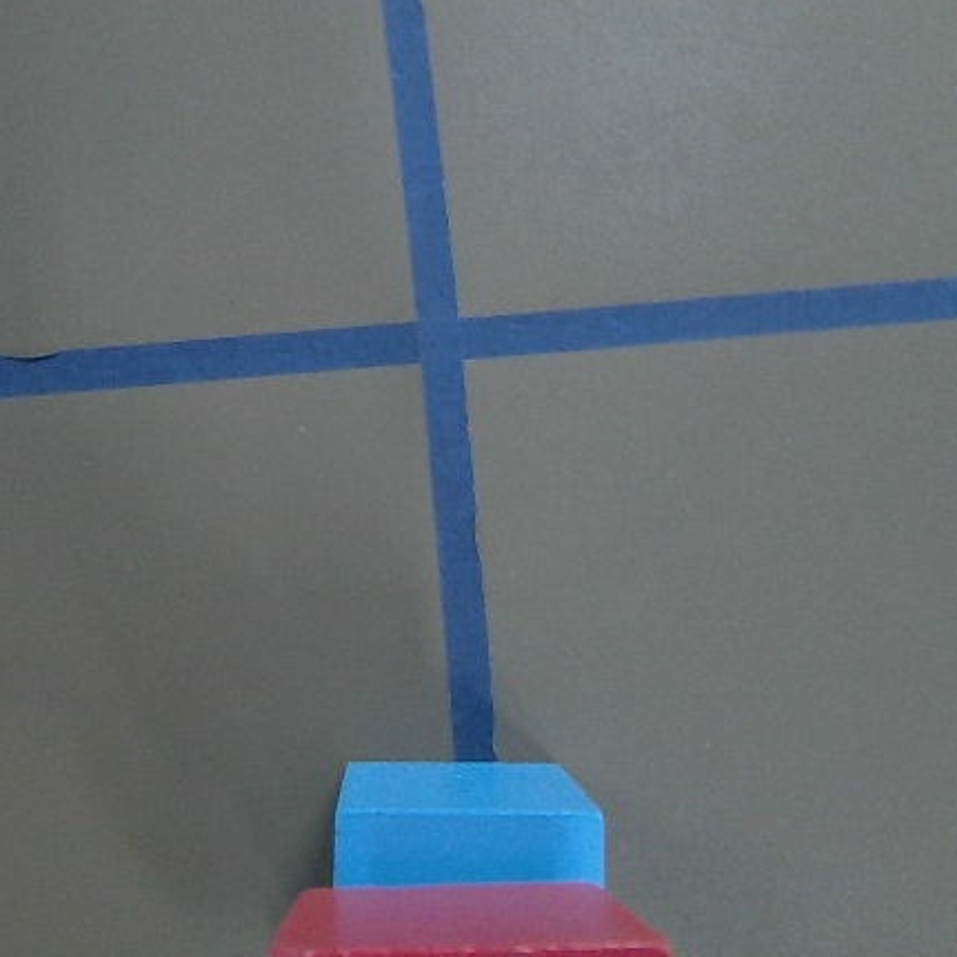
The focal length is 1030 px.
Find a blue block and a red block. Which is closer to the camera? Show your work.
Blue block: at (469, 822), depth ~ 18.6 cm
Red block: at (469, 947), depth ~ 13.7 cm
Compare the depths: 13.7 < 18.6
Closer: red block
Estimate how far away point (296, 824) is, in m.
0.233
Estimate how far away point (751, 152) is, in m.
0.249
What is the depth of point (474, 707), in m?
0.236
